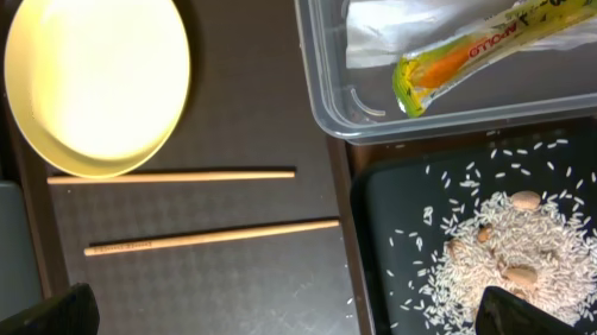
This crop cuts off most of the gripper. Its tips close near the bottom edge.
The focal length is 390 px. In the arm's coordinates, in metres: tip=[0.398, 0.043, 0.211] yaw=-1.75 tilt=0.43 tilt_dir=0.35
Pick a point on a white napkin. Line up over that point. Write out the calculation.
White napkin: at (416, 2)
Where the gripper would land: (345, 209)
Offset right in the picture ≈ 0.048 m
Offset up in the picture ≈ 0.144 m
Picture right, in the arm's axes = (cos(yaw), sin(yaw)) = (cos(-1.75), sin(-1.75)) = (-0.178, -0.984)
Picture up, in the arm's axes = (-sin(yaw), cos(yaw)) = (0.984, -0.178)
Move = offset right × picture right + offset up × picture up = 0.048 × (-0.178, -0.984) + 0.144 × (0.984, -0.178) = (0.133, -0.073) m
New position = tip + move = (0.398, 0.043) + (0.133, -0.073) = (0.531, -0.030) m
Length of the move = √(0.133² + (-0.073)²) = 0.152 m
Lined up before the move (within 0.02 m)? 0.152 ≥ 0.02, so no
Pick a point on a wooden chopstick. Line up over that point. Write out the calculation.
Wooden chopstick: at (246, 233)
Where the gripper would land: (345, 209)
Offset right in the picture ≈ -0.081 m
Offset up in the picture ≈ -0.024 m
Picture right, in the arm's axes = (cos(yaw), sin(yaw)) = (cos(-1.75), sin(-1.75)) = (-0.178, -0.984)
Picture up, in the arm's axes = (-sin(yaw), cos(yaw)) = (0.984, -0.178)
Move = offset right × picture right + offset up × picture up = -0.081 × (-0.178, -0.984) + (-0.024) × (0.984, -0.178) = (-0.009, 0.084) m
New position = tip + move = (0.398, 0.043) + (-0.009, 0.084) = (0.389, 0.127) m
Length of the move = √((-0.009)² + 0.084²) = 0.084 m
Lined up before the move (within 0.02 m)? 0.084 ≥ 0.02, so no
